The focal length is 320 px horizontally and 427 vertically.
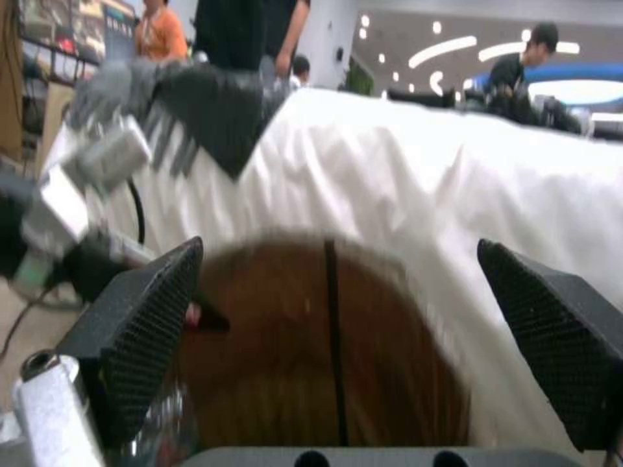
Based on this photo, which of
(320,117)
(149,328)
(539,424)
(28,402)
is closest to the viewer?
(28,402)

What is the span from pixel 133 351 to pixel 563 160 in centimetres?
38.7

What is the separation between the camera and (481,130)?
36.1 cm

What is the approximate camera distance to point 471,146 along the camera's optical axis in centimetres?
35.5

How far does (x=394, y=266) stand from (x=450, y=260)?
0.061 metres

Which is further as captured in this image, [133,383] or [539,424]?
[539,424]

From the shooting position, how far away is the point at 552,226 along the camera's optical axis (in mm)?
302

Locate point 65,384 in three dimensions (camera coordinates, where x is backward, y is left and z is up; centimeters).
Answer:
(-6.4, 5.1, -2.3)

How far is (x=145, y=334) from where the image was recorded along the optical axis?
87mm

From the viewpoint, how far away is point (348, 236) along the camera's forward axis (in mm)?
387

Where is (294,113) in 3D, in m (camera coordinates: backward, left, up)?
(-0.442, 0.026, 0.126)

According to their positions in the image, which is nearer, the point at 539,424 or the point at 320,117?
the point at 539,424

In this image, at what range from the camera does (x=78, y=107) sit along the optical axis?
66.0 cm

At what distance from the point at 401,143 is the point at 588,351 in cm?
32.3

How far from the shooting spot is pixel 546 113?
2.732 feet

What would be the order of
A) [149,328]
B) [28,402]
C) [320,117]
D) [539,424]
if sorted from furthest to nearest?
1. [320,117]
2. [539,424]
3. [149,328]
4. [28,402]

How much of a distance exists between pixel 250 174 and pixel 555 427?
1.307 ft

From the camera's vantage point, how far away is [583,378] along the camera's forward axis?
7.6 centimetres

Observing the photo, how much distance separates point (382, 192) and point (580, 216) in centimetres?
18.9

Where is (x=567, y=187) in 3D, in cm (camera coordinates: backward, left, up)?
(-30.3, -24.7, 3.3)

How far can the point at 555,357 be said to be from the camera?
0.086 metres

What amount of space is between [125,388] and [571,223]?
36.5 cm

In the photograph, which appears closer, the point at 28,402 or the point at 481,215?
the point at 28,402
